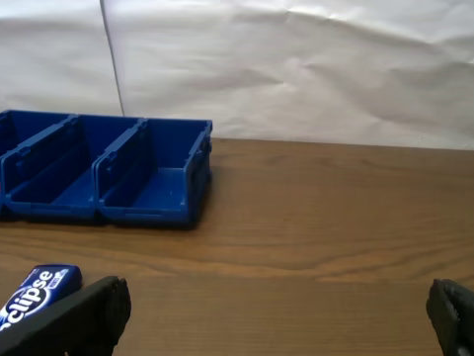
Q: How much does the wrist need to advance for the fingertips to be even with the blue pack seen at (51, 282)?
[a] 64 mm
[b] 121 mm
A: b
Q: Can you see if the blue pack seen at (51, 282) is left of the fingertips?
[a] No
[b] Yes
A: b
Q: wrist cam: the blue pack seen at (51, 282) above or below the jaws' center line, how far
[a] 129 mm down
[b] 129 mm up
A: a
